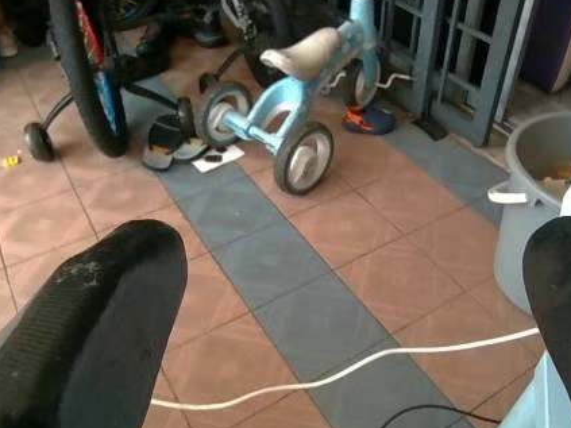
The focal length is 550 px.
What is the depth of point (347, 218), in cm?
120.8
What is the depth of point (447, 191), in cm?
127.4
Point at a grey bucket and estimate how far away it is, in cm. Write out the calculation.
Pixel: (546, 142)
Opposite edges: (499, 283), (552, 113)
Span in pixels = sqrt((552 - 499)^2 + (283 - 113)^2) = 178 px
True span ≈ 33.6 cm
Distance from the camera = focal length * true span / span in pixels = 550 * 33.6 / 178 = 103.8 cm
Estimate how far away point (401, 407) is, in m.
0.899
